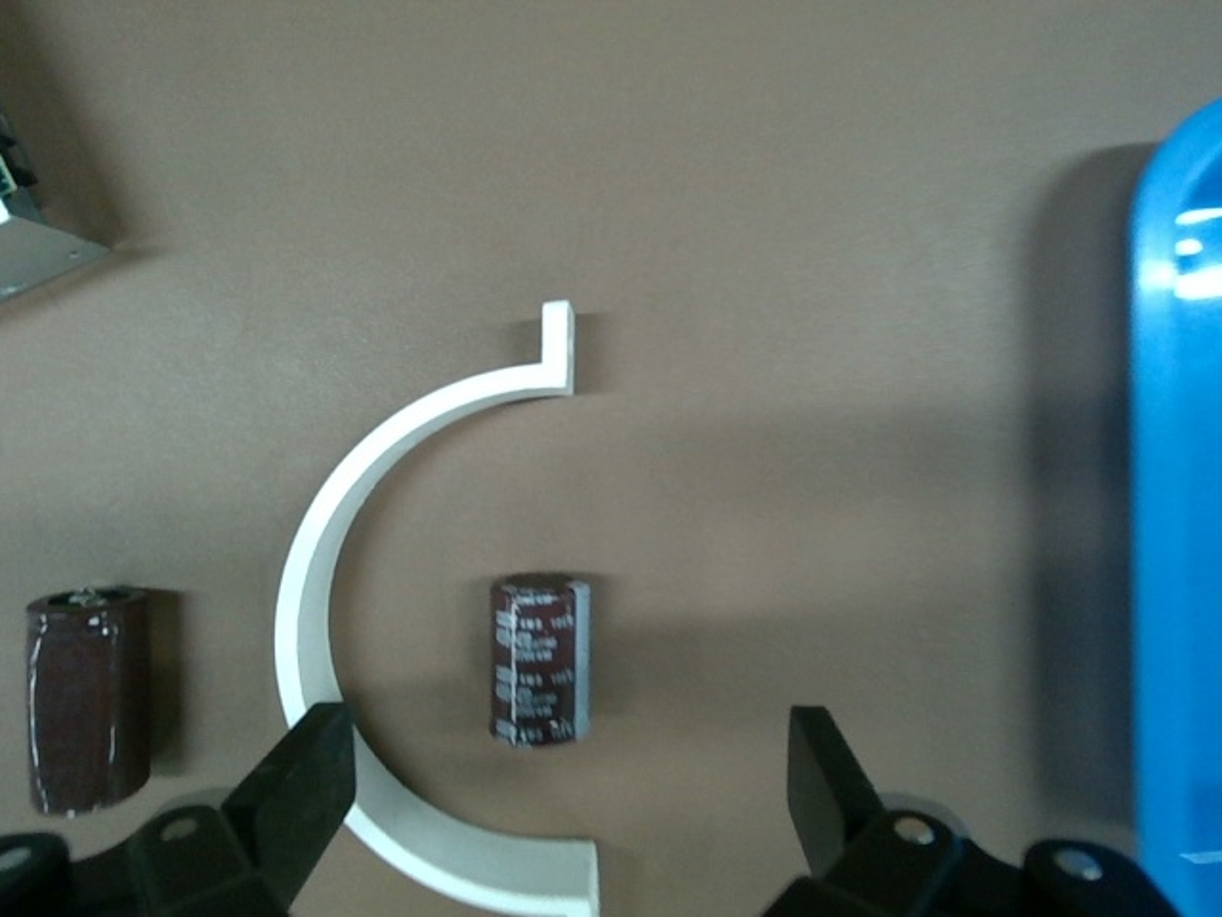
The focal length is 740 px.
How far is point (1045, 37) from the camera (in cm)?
23.0
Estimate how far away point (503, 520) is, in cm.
23.8
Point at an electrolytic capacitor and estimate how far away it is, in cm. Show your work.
Position in the image: (543, 656)
Opposite edges: (491, 661), (589, 661)
Span in the image = 589 - 491 = 98 px
True span ≈ 2.8 cm
Distance from the camera = focal length * true span / span in the image = 740 * 2.8 / 98 = 21.1 cm
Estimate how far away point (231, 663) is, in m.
0.241
